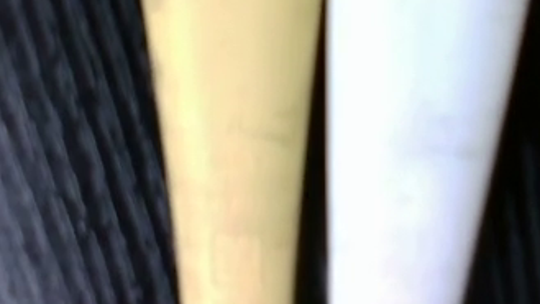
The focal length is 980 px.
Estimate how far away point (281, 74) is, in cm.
10.4
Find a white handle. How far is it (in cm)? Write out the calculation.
Location: (427, 41)
Edges: (326, 47), (516, 60)
Span in pixels = sqrt((516 - 326)^2 + (60 - 47)^2) = 190 px
Actual span: about 2.0 cm
Distance from the camera = focal length * actual span / span in pixels = 980 * 2.0 / 190 = 10.3 cm
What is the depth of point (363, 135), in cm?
10.5
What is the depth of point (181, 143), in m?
0.108
